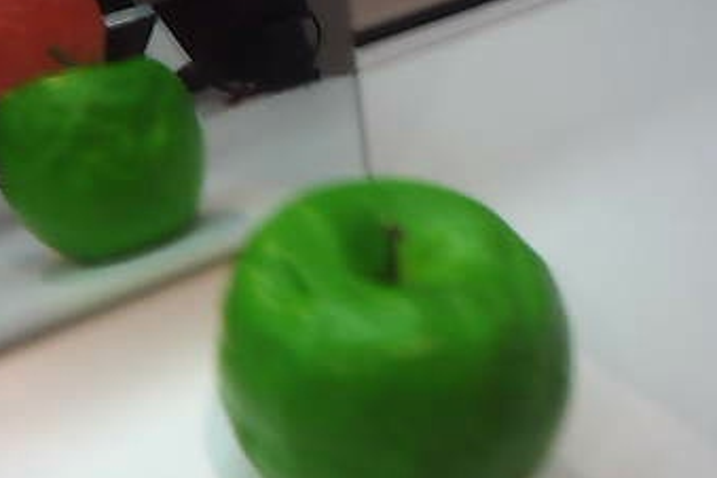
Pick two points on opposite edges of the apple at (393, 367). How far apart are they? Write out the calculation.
Physical size ≈ 7.6 cm
Endpoints: (218, 395), (569, 340)
Apparent size = sqrt((569 - 218)^2 + (395 - 340)^2) = 355 px
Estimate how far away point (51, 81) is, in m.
0.26
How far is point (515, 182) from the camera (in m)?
0.34
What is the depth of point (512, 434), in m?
0.20
